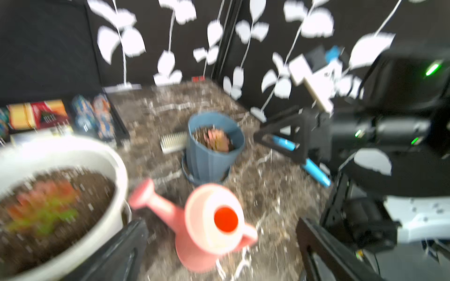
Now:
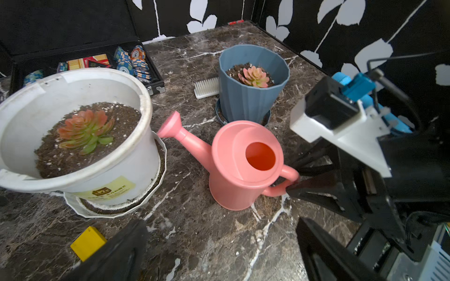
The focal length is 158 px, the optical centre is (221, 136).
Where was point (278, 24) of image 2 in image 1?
[233, 86]
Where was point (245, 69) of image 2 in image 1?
[210, 133]
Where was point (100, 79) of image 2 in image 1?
[68, 148]
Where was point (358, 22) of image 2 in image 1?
[287, 98]
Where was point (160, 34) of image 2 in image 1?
[126, 81]
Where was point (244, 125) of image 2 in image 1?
[212, 190]
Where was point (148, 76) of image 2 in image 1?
[112, 129]
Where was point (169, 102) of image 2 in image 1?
[134, 156]
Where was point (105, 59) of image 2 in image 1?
[61, 106]
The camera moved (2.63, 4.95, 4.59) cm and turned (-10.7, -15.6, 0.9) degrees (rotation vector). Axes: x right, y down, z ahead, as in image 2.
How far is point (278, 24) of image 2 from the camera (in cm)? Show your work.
Match in image 1: (233, 86)
Lens distortion: small, but non-square pixels can throw off triangulation
Depth ≈ 68.9 cm
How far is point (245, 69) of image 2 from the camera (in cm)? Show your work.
Match in image 1: (210, 133)
Lens distortion: small, but non-square pixels can throw off triangulation
Depth ≈ 32.1 cm
